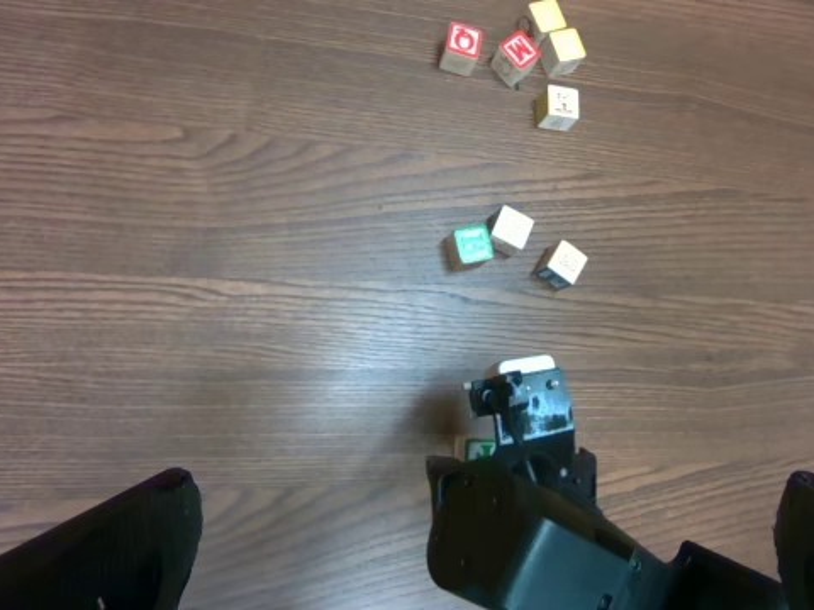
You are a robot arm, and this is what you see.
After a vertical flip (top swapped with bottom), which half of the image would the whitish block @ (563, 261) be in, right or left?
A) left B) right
B
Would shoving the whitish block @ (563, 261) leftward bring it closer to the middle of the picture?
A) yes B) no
A
